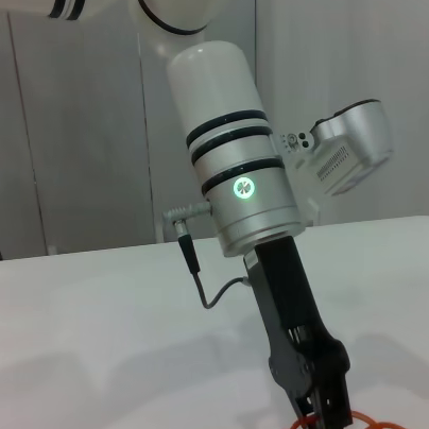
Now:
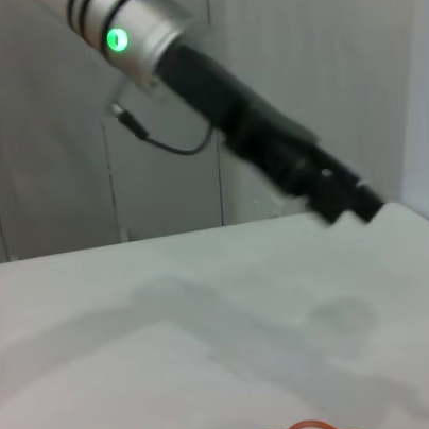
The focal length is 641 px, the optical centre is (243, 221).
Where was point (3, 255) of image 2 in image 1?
[42, 244]
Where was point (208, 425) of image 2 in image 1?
[246, 412]
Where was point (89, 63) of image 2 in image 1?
[138, 61]
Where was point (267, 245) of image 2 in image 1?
[306, 247]
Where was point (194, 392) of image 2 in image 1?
[233, 380]
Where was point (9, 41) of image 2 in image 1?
[62, 36]
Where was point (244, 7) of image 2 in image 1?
[294, 15]
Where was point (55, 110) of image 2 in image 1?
[102, 106]
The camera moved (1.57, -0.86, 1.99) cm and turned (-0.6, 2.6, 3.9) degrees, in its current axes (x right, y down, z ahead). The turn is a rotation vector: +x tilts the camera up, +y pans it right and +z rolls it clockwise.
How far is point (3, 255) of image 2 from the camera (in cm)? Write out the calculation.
Match in image 1: (42, 244)
Lens distortion: small
Corrected for the turn = (42, 244) rotated by (0.6, -2.6, -3.9) degrees = (12, 252)
Disparity in x = 12 − 3 = 9 px, too small to triangulate
Estimated depth ≈ 206.9 cm
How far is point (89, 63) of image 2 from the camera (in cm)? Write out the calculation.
Match in image 1: (138, 61)
Lens distortion: small
Corrected for the turn = (138, 61) rotated by (0.6, -2.6, -3.9) degrees = (97, 61)
Disparity in x = 97 − 89 = 8 px, too small to triangulate
Estimated depth ≈ 183.8 cm
